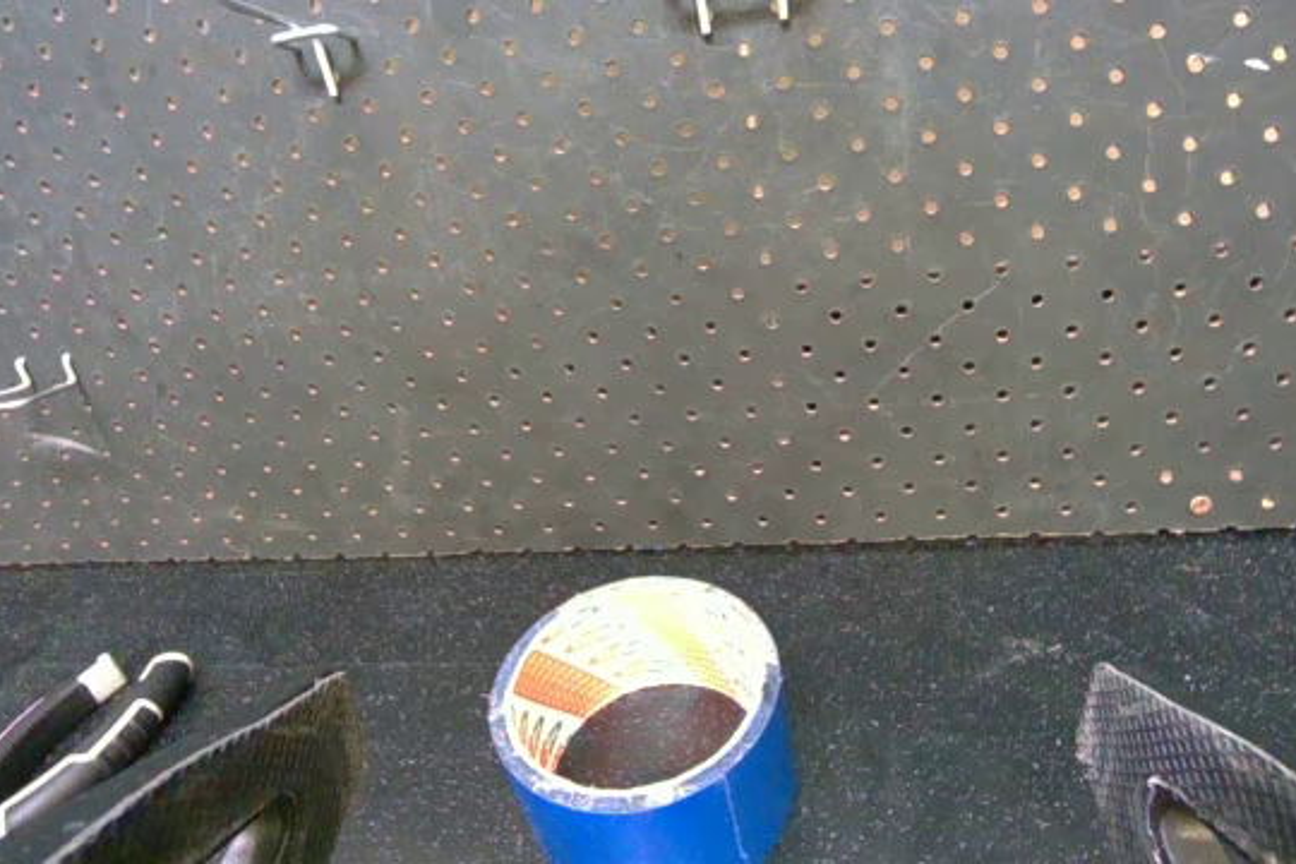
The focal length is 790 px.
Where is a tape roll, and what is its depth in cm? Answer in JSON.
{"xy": [706, 802], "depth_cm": 20.6}
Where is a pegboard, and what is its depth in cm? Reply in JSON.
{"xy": [882, 272], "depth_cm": 30.1}
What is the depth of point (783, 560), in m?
0.351
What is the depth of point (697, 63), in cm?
28.4
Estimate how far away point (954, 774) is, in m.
0.249
